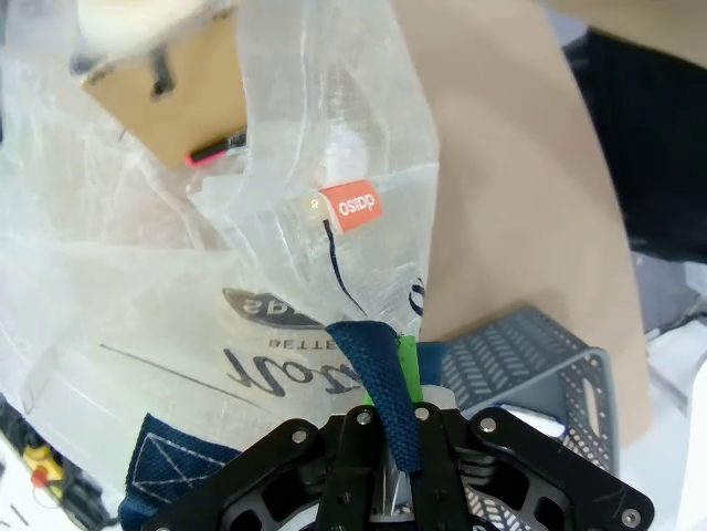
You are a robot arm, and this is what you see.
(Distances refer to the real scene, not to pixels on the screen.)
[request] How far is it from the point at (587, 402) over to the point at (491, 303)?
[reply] About 0.152 m.
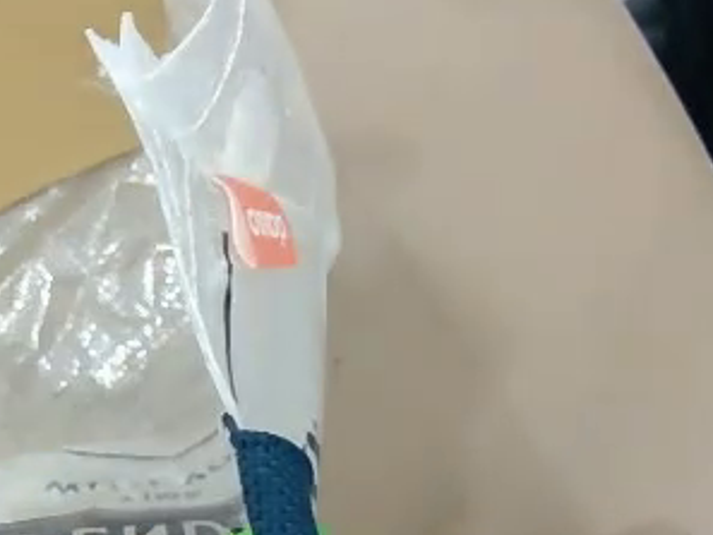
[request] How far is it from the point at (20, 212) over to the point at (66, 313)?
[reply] About 0.048 m.
